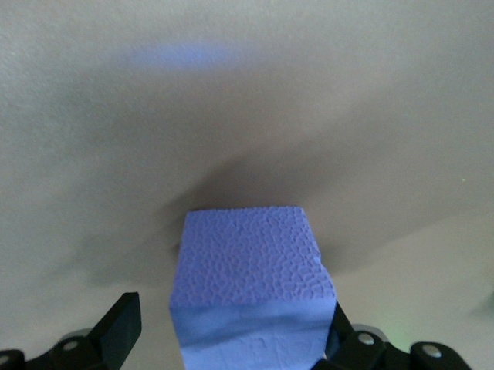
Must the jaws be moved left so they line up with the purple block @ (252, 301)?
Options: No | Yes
No
